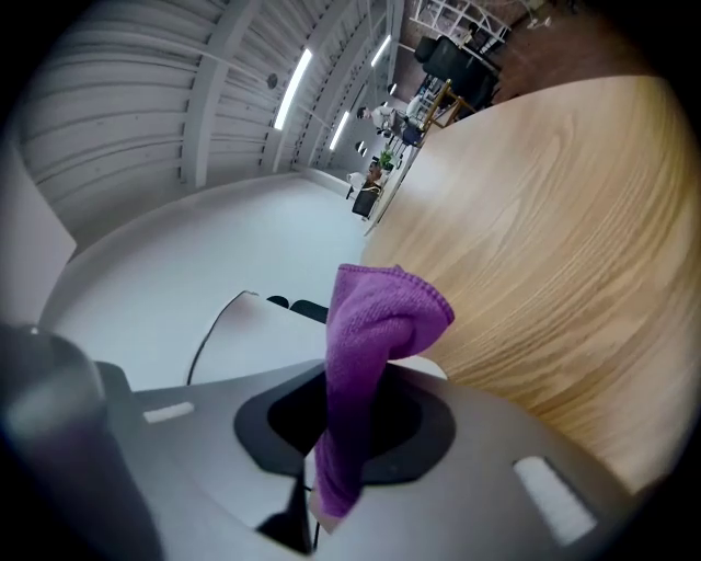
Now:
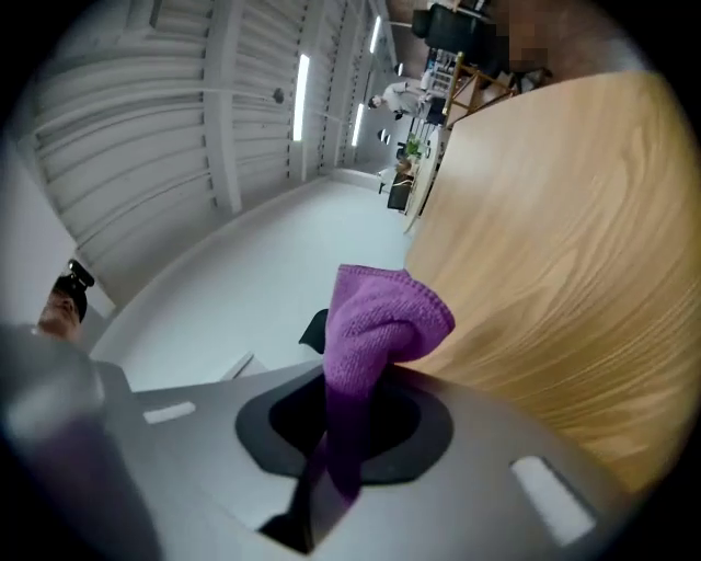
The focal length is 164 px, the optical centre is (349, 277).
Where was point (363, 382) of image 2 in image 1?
on the gripper
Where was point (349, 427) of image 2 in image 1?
on the gripper
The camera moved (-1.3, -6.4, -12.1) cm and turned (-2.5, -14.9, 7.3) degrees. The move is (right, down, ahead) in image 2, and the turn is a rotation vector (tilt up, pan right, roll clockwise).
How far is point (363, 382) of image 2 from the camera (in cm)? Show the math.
Match in image 1: it moves with the camera, so can't triangulate
Estimated depth ≈ 7.1 cm
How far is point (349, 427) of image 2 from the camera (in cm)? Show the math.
Match in image 1: it moves with the camera, so can't triangulate
Estimated depth ≈ 7.7 cm
